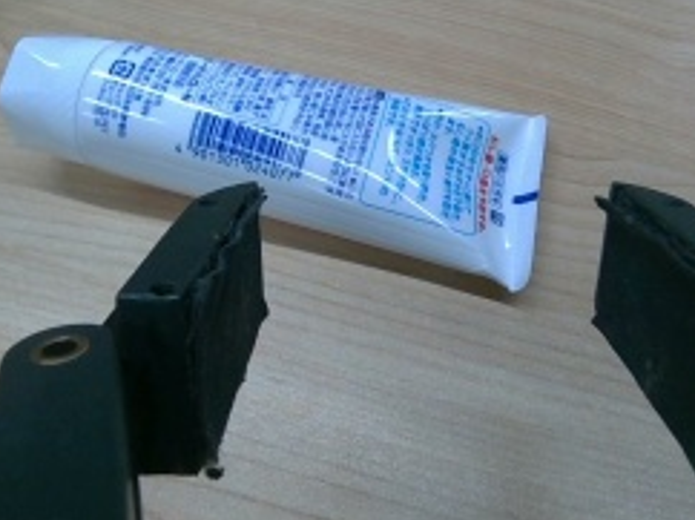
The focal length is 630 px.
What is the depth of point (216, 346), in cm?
7.9
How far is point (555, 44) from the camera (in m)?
0.226
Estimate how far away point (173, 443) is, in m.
0.073
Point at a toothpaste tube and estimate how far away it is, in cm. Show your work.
Pixel: (274, 150)
Edge pixels: (1, 108), (537, 206)
Apparent span = √((537 - 1)² + (206 - 108)²) = 545 px
Real span ≈ 15.4 cm
Depth = focal length · real span / apparent span = 630 · 15.4 / 545 = 17.8 cm
